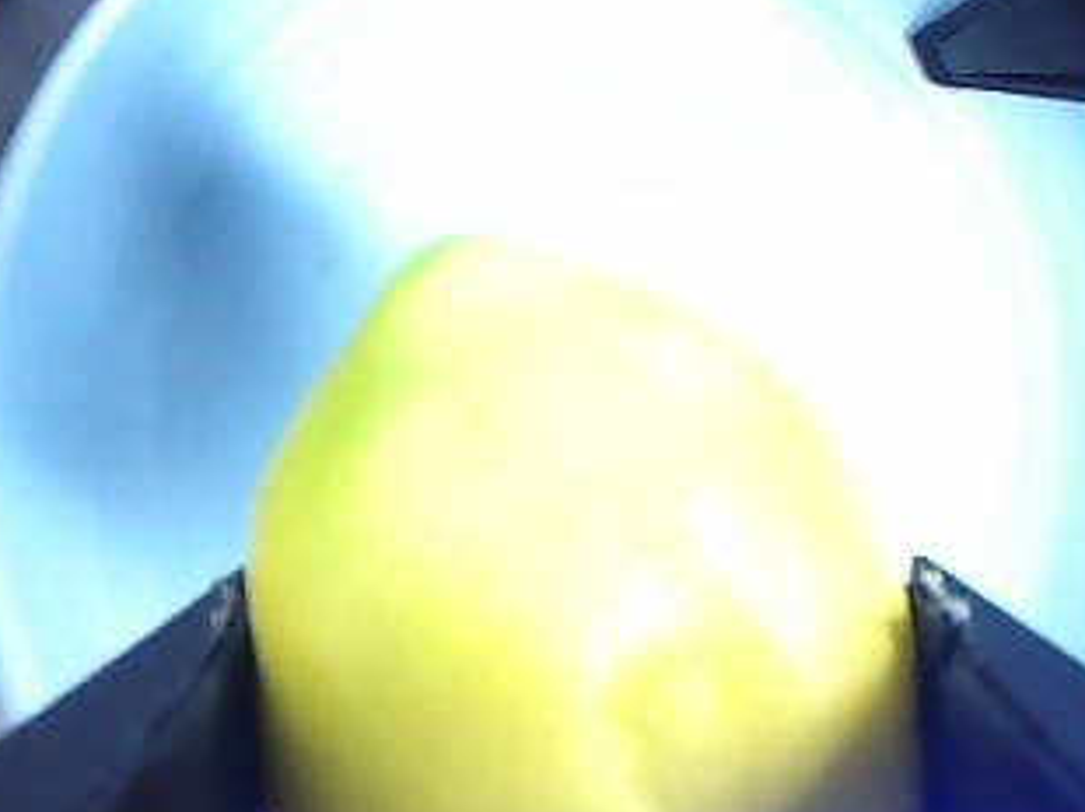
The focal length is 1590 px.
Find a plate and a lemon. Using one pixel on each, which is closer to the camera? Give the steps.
Plate: at (148, 225), depth ≈ 23.8 cm
Lemon: at (582, 677), depth ≈ 10.6 cm
Compare the depths: 10.6 < 23.8
Closer to the camera: lemon
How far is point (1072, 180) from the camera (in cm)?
26.9
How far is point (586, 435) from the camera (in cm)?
11.4
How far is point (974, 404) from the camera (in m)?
0.277
